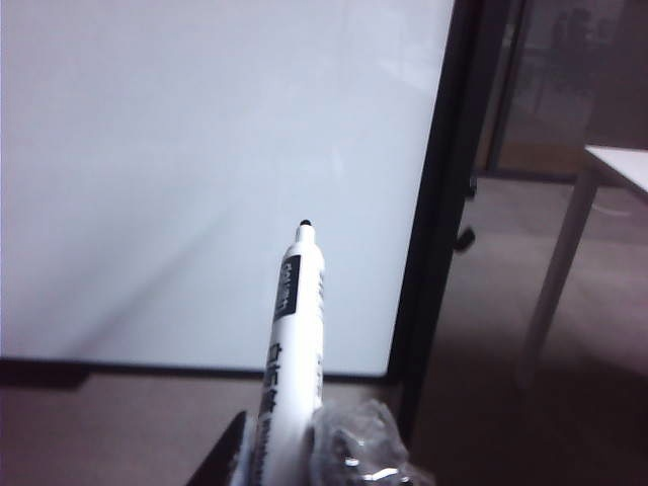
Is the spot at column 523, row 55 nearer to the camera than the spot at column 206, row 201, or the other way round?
The spot at column 206, row 201, I think.

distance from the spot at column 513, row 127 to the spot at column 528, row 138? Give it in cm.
It's about 12.5cm.

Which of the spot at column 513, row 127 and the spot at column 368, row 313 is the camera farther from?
The spot at column 513, row 127.

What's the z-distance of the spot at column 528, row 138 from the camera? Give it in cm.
Estimated at 296.8cm.

